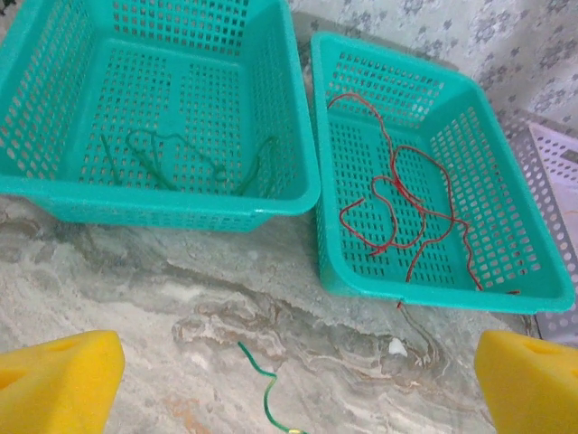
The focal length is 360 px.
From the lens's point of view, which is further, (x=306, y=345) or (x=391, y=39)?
(x=391, y=39)

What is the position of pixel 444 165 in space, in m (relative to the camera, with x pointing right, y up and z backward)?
(0.221, 0.075, -0.516)

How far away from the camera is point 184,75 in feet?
1.56

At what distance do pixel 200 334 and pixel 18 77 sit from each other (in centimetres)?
26.1

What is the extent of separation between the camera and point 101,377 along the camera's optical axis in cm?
8.6

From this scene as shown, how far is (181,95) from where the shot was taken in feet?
1.50

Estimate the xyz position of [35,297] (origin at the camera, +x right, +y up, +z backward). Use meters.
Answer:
(-0.215, -0.067, -0.292)

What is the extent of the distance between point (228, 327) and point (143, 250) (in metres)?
0.11

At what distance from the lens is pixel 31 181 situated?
0.23 m

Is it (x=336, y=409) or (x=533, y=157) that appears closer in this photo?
(x=336, y=409)

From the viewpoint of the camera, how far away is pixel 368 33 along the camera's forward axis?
20.08 inches

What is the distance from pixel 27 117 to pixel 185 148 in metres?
0.16

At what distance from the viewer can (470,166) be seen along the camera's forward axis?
18.73 inches

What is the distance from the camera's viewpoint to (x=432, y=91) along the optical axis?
519 millimetres

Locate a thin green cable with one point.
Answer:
(158, 166)

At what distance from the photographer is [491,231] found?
425mm

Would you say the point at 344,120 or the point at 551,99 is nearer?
the point at 344,120

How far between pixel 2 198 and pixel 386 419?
41.3 centimetres
